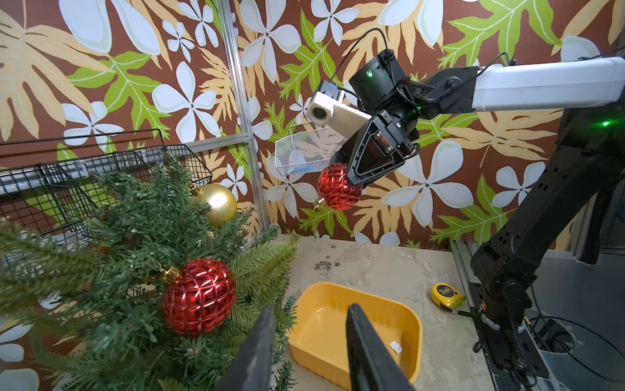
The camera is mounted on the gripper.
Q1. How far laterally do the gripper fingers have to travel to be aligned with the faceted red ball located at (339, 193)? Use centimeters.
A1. 3.3 to the right

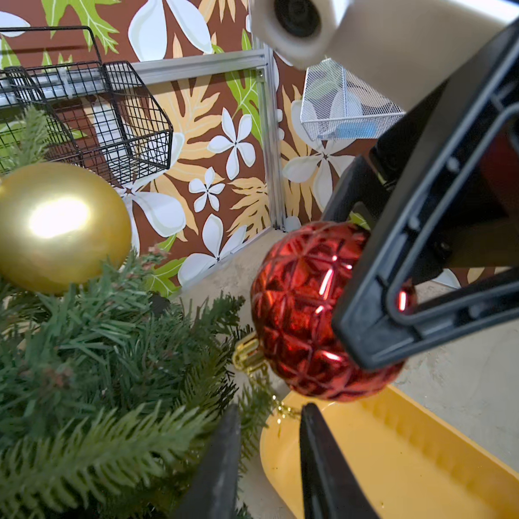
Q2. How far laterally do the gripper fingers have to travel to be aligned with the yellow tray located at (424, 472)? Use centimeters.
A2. 16.8 to the right

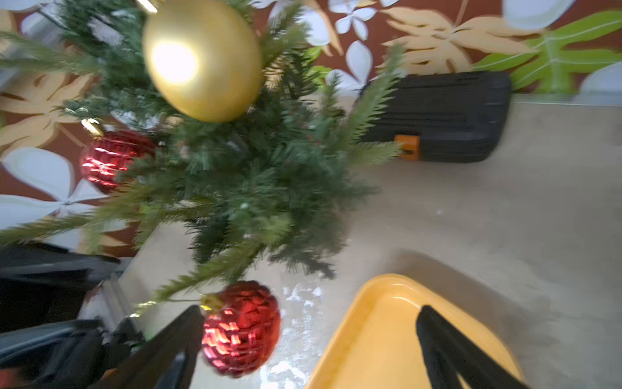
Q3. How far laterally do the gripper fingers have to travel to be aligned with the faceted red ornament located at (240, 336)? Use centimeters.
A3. 4.4 to the left

